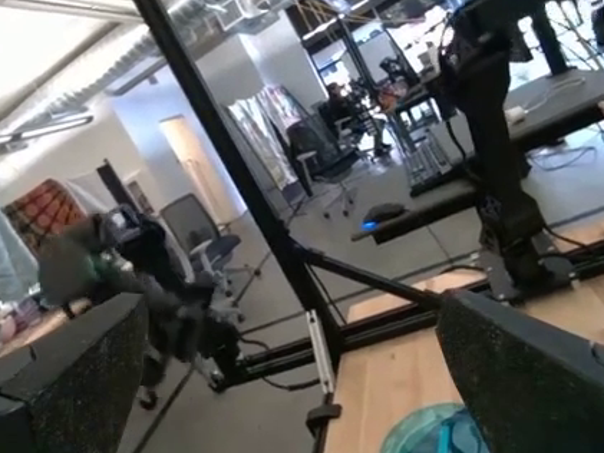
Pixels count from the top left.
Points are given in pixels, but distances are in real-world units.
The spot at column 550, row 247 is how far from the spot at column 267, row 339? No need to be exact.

distance from the spot at column 267, row 339 to the spot at column 550, row 247 is roughly 99 inches

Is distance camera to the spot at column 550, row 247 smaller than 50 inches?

yes

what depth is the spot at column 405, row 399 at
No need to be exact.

In camera coordinates, the spot at column 405, row 399 has a depth of 28 inches.

